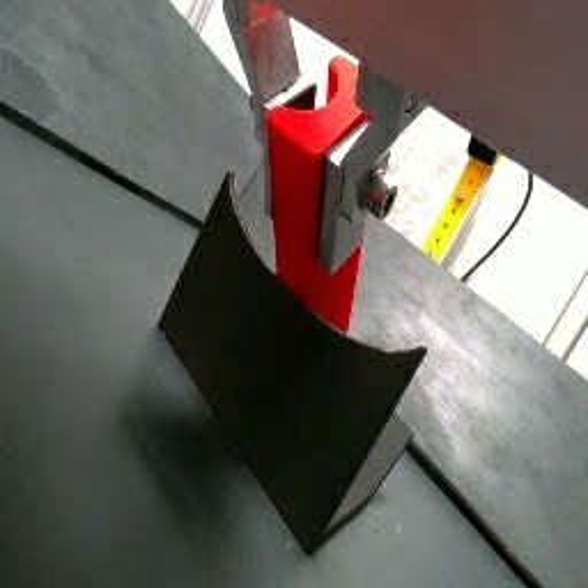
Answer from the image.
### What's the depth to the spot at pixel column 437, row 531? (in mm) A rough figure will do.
about 241 mm

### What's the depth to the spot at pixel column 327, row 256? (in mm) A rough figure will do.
about 123 mm

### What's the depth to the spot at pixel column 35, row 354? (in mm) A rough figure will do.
about 122 mm

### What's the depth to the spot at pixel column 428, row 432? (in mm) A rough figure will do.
about 341 mm

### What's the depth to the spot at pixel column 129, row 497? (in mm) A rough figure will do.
about 105 mm

